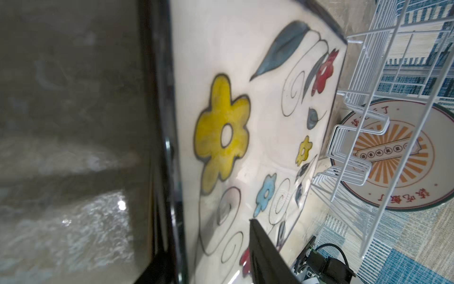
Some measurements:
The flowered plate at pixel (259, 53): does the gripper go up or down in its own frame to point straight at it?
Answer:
up
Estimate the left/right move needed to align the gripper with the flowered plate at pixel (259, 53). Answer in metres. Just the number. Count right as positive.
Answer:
0.019
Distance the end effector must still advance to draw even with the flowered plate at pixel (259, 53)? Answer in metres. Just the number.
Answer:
0.017
